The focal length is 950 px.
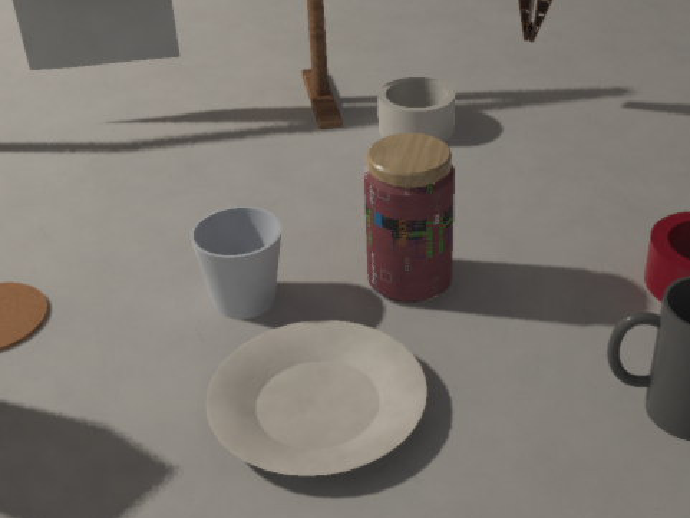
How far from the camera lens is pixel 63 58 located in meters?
1.187

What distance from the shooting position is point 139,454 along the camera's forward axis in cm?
76.8

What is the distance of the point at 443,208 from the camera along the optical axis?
852 millimetres

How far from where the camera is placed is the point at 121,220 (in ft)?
3.430

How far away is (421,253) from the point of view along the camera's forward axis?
2.843 feet

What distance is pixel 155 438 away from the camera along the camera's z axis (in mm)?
781

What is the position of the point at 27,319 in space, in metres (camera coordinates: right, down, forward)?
(-0.293, 0.055, 0.907)

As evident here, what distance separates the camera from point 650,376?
76.1 cm

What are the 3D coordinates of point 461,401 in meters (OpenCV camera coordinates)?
(0.097, 0.118, 0.797)

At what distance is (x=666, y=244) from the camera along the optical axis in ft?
2.896
